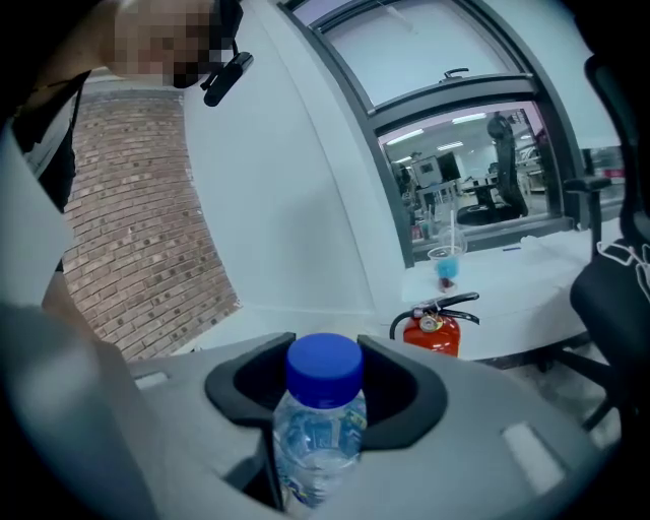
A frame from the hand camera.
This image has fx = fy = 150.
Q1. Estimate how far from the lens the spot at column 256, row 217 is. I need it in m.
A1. 0.650 metres

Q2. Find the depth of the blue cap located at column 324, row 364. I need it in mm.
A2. 75 millimetres

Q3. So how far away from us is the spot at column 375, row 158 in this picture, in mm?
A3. 532 millimetres

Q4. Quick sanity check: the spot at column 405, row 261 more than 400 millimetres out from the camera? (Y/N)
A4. Y

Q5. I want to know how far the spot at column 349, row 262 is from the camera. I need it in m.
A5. 0.505 metres

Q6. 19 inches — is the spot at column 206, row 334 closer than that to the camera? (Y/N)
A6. N

